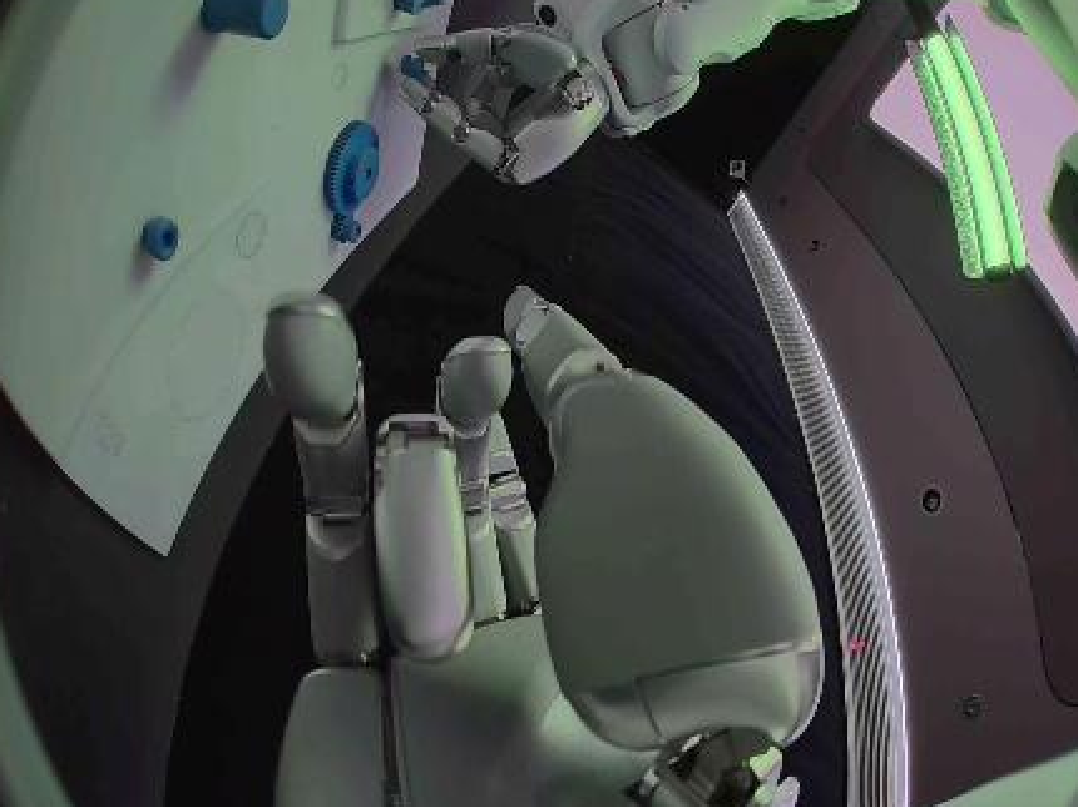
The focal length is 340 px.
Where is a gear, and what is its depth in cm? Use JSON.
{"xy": [349, 166], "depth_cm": 19.7}
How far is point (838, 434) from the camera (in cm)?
147.5
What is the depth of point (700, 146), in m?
2.496
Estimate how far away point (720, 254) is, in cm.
221.9
